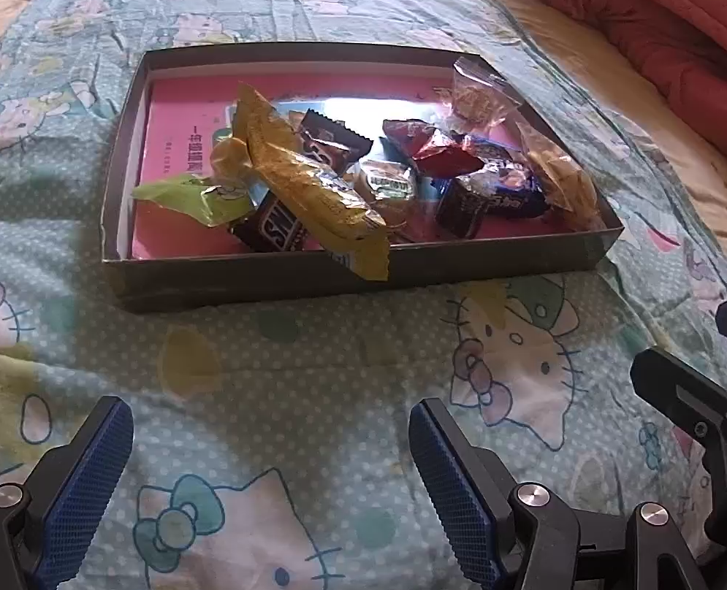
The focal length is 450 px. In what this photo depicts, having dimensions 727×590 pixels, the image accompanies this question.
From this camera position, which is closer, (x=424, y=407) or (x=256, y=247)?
(x=424, y=407)

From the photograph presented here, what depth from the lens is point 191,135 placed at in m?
0.275

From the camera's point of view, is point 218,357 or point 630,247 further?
point 630,247

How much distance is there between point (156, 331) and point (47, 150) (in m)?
0.171

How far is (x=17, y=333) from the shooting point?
0.507 feet

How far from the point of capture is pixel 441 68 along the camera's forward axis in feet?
1.241

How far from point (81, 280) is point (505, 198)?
244 mm

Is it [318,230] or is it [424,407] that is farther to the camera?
[318,230]

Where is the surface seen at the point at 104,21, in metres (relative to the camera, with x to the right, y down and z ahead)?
(-0.267, -0.304, 0.365)

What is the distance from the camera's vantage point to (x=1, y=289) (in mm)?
170

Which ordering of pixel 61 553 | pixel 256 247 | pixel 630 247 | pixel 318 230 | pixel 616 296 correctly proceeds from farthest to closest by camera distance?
1. pixel 630 247
2. pixel 616 296
3. pixel 256 247
4. pixel 318 230
5. pixel 61 553

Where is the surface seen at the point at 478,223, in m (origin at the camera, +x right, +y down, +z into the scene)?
(0.067, -0.040, 0.251)

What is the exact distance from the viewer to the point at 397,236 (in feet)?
0.823

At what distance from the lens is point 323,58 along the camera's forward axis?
34.3 centimetres

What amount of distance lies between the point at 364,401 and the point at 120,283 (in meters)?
0.123

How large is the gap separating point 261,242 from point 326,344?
6.1 cm

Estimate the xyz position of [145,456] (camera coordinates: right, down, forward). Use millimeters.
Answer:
(-82, 65, 153)

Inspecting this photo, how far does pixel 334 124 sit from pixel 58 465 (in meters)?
0.212

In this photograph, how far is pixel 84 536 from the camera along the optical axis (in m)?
0.071

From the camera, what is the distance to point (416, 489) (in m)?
0.177

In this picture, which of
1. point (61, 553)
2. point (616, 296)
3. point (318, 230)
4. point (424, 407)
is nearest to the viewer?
point (61, 553)

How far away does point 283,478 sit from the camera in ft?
0.551

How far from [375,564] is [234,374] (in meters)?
0.100
